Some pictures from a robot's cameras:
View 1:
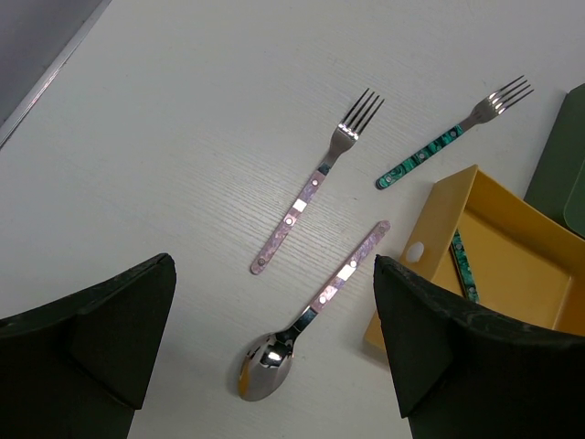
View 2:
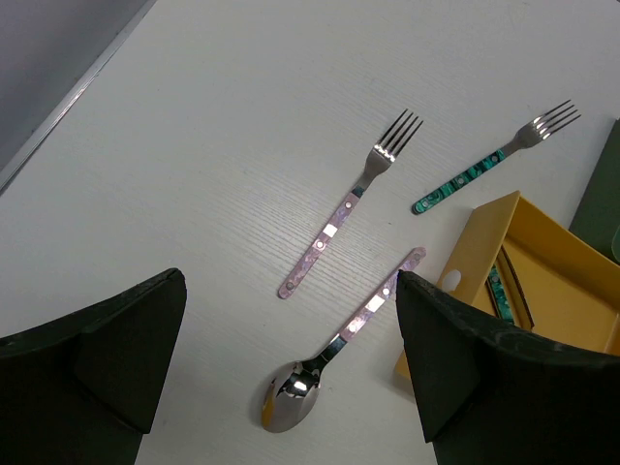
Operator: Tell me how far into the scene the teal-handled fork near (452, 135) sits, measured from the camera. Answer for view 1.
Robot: 382 mm.
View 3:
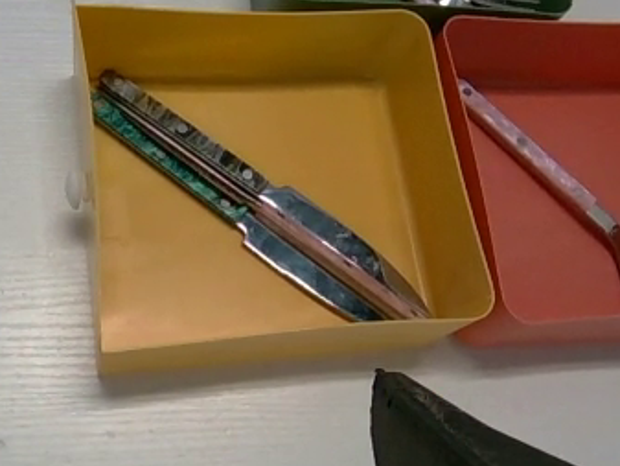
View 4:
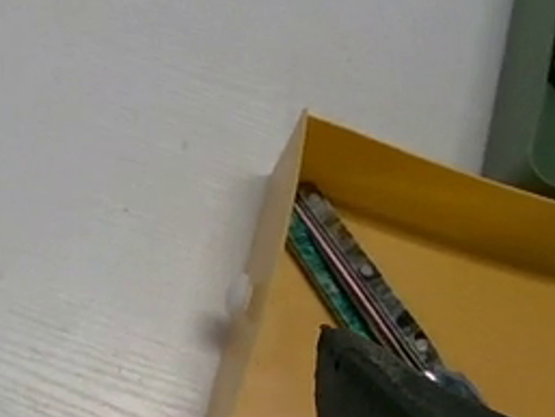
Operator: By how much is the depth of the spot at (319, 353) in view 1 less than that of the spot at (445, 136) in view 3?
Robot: 72 mm.
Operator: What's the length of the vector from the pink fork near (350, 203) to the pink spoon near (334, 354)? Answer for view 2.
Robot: 138 mm.
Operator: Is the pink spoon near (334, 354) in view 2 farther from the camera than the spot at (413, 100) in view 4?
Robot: No.
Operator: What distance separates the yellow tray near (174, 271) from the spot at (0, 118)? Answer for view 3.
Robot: 131 mm.
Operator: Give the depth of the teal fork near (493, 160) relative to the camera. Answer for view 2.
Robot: 386 mm.
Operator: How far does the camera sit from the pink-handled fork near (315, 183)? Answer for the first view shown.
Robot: 355 mm.
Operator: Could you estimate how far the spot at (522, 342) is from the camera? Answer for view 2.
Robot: 77 mm.
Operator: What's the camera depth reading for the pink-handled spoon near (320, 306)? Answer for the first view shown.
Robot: 335 mm.
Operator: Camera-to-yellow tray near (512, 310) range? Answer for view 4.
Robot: 472 mm.
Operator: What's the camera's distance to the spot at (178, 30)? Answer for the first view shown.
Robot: 356 mm.
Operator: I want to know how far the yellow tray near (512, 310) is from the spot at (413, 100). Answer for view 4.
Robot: 132 mm.
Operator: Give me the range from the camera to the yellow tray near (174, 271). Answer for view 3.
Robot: 389 mm.
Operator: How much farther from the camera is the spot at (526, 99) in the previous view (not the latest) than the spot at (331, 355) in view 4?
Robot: 367 mm.
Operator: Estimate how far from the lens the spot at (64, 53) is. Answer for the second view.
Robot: 345 mm.
